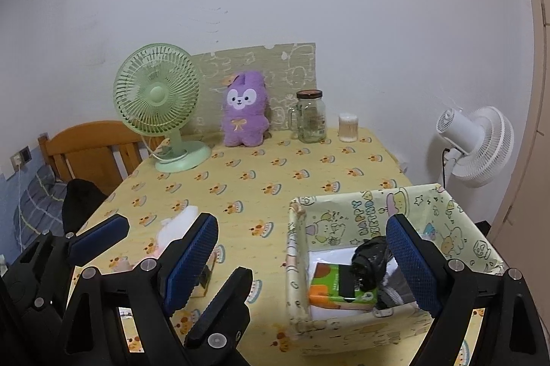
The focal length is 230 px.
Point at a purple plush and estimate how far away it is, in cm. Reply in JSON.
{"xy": [245, 122], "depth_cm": 63.2}
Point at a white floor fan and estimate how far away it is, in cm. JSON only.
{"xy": [481, 137], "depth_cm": 58.4}
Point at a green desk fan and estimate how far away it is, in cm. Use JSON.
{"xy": [156, 86], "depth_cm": 41.2}
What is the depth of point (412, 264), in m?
0.079
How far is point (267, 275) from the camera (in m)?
0.274
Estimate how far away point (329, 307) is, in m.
0.208
